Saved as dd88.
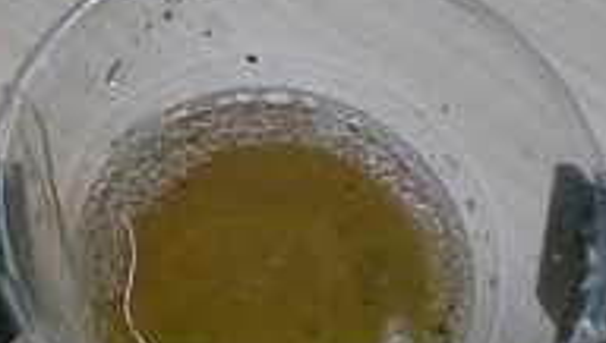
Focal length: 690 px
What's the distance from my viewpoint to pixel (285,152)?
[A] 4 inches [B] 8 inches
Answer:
A
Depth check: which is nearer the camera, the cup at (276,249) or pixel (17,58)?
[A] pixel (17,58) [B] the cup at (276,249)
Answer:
B
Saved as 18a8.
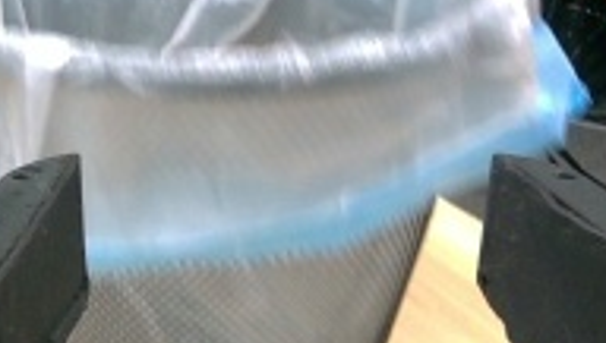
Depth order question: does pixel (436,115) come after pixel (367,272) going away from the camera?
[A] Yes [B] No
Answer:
B
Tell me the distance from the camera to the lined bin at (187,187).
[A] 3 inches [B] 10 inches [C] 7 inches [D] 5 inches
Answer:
C
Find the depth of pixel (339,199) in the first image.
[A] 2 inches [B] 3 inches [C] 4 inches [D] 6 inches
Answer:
C
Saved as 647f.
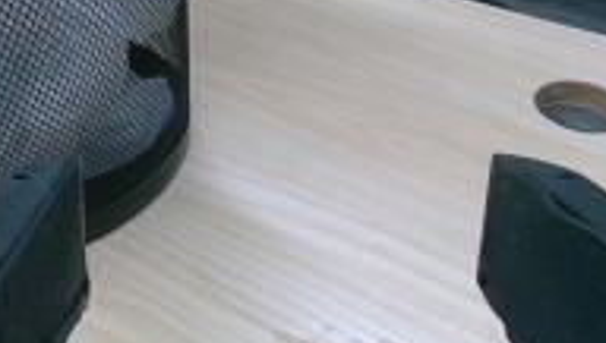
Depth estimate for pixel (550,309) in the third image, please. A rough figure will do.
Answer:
4 inches
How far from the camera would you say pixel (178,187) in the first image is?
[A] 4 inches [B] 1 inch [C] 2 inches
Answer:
A
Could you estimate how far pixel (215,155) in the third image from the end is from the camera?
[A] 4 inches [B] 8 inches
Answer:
A
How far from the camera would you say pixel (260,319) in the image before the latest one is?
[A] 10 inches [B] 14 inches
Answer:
A
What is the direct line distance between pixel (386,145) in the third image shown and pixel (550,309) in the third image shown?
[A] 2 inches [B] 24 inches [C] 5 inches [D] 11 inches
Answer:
D
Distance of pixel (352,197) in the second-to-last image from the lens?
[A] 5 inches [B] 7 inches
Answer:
B
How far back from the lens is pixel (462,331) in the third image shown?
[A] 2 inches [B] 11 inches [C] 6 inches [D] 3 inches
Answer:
B
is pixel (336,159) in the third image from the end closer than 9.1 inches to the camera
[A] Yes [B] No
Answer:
A
